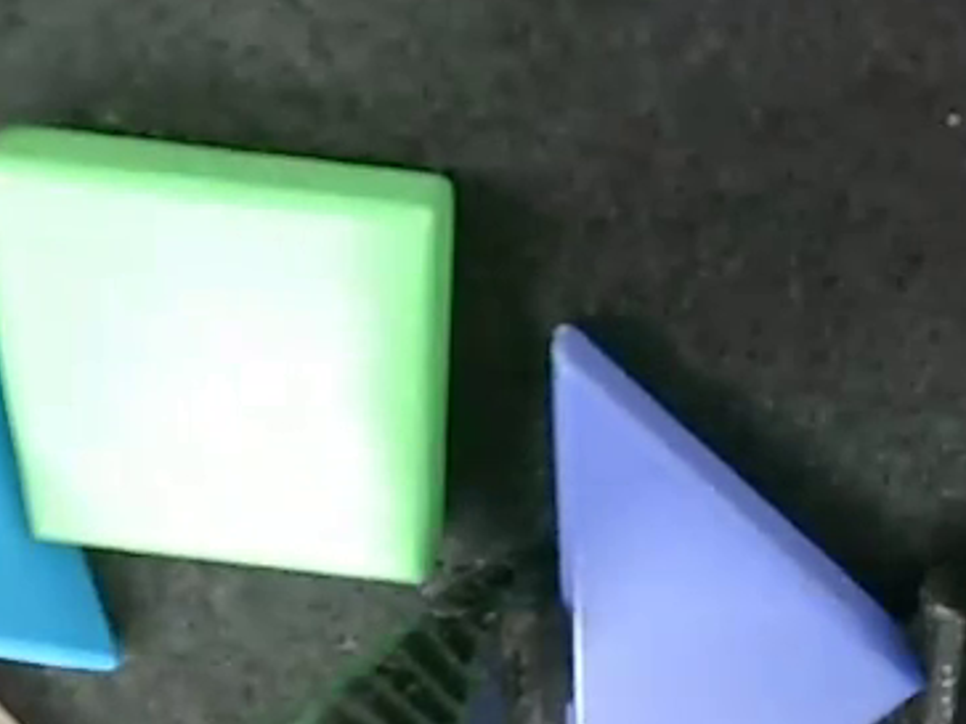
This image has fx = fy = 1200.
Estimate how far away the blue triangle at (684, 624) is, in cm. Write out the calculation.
Real span ≈ 2.9 cm
Opposite edges: (575, 628), (887, 617)
Span in the image = √((887 - 575)² + (628 - 617)²) = 312 px
Depth = focal length × real span / span in the image = 1200 × 2.9 / 312 = 11.2 cm
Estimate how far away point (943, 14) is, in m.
0.087
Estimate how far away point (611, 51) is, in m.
0.090
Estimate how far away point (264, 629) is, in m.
0.122
